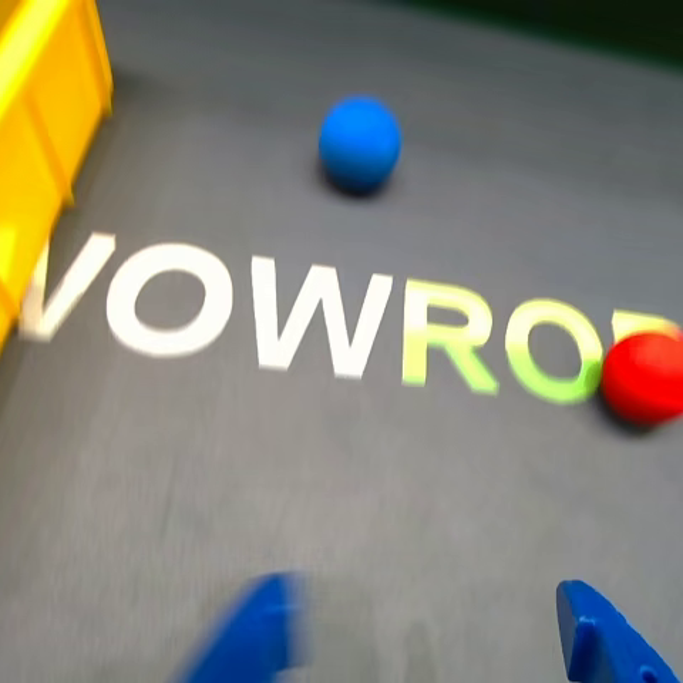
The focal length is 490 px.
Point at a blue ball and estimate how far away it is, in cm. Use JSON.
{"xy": [359, 141], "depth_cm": 18.3}
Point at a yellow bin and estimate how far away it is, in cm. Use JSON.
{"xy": [14, 184], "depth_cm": 13.6}
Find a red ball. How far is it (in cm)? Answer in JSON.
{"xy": [652, 376], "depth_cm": 16.7}
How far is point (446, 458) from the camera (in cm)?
16.0
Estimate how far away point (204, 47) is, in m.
0.228
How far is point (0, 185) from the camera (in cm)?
12.9
